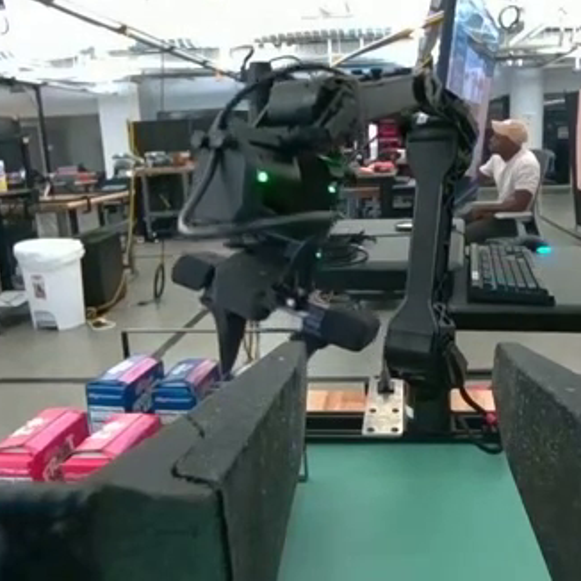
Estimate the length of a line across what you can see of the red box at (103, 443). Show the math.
Physical size ≈ 7.3 cm
Edge pixels: (63, 470), (150, 414)
Size in pixels = √((150 − 63)² + (470 − 414)²) = 103 px
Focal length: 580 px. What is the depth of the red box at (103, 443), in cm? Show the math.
Depth = focal length × physical size ÷ size in pixels = 580 × 7.3 ÷ 103 = 41.1 cm
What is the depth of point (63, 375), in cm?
315.0
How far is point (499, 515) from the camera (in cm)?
57.2
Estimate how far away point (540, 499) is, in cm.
8.6
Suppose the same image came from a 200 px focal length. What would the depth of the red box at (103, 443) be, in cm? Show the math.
Depth = focal length × physical size ÷ size in pixels = 200 × 7.3 ÷ 103 = 14.2 cm
